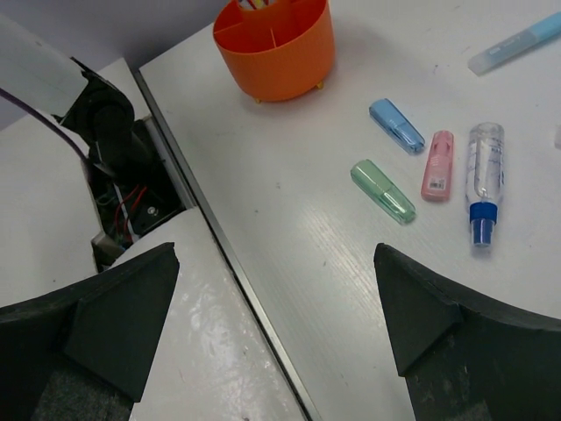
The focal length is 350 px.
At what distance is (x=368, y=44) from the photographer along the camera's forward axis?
0.484 meters

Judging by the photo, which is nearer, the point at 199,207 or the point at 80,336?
the point at 80,336

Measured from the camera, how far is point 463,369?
0.073 metres

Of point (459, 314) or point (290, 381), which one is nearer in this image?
point (459, 314)

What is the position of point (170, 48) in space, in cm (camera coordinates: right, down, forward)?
(-22.8, -30.8, 66.0)

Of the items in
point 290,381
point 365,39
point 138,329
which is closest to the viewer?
point 138,329

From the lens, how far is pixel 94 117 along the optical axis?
360mm

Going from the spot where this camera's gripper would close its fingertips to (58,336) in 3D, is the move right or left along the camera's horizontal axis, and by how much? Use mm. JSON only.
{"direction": "left", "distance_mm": 44}

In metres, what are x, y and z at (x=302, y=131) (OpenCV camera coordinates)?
(0.019, -0.098, 0.440)

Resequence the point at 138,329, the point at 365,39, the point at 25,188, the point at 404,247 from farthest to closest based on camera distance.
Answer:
the point at 25,188 > the point at 365,39 > the point at 404,247 > the point at 138,329

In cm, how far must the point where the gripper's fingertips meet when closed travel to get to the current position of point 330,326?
19.7

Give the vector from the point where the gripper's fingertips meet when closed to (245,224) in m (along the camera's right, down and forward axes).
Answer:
(-0.043, 0.001, 0.247)

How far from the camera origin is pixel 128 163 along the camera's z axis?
1.397 feet

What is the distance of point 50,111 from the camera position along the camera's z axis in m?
0.342

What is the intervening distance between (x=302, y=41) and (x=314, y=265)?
0.250 meters

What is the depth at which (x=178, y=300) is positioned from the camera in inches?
14.53

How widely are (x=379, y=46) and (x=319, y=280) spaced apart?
34.0cm

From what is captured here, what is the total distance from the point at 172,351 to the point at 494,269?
316mm

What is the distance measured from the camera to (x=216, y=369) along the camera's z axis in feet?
1.061

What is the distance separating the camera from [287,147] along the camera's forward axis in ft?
1.422

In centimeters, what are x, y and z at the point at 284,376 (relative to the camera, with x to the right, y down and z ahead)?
(-0.3, 15.1, 30.7)

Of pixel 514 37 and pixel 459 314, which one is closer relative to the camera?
pixel 459 314

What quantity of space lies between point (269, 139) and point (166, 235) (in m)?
0.176

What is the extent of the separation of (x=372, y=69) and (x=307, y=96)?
0.093 metres

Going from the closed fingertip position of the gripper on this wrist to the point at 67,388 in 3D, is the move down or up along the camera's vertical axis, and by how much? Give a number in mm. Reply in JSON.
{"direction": "down", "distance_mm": 22}

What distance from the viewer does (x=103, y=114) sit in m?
0.367
